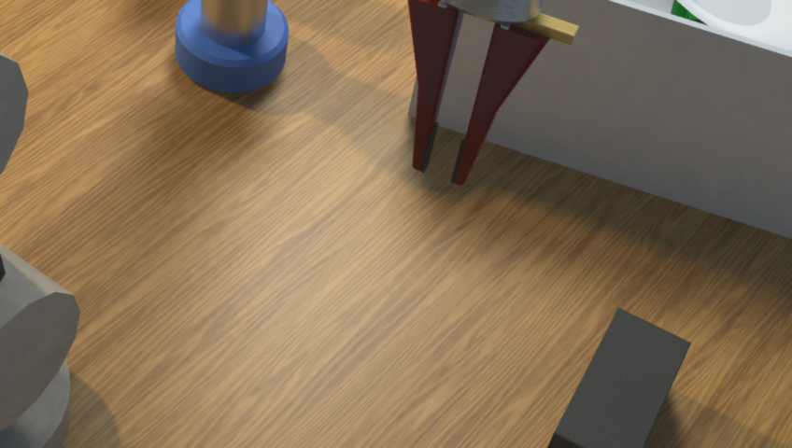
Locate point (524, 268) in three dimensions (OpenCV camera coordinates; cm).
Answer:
(9.4, 3.2, 104.4)

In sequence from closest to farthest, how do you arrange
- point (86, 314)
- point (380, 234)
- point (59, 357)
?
point (59, 357) < point (86, 314) < point (380, 234)

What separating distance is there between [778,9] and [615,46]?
21.1 cm

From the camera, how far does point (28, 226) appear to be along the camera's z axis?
1.00 meters

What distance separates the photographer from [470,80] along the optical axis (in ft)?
3.53

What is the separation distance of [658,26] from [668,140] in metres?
0.11

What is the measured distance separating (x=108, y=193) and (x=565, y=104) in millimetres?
341

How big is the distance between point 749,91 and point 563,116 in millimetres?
141

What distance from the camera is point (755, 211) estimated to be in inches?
42.91

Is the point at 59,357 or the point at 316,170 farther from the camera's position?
the point at 316,170

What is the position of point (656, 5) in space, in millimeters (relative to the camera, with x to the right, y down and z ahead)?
(226, -190, 1244)

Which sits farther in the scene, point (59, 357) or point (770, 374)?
point (770, 374)

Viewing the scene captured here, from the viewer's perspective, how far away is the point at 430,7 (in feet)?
2.44

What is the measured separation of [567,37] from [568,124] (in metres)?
0.35

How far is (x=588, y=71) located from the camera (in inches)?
40.76

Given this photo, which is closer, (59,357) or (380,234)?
(59,357)

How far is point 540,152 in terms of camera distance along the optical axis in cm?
111.0

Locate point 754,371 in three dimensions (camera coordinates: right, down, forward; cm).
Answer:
(25.4, 10.4, 101.6)

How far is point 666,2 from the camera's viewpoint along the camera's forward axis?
124.8cm

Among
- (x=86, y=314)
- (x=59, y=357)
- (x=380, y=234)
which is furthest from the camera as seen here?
(x=380, y=234)

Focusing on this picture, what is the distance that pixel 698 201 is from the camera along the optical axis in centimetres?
109.9

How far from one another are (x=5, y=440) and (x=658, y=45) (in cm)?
50.8

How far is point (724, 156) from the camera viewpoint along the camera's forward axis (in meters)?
1.06
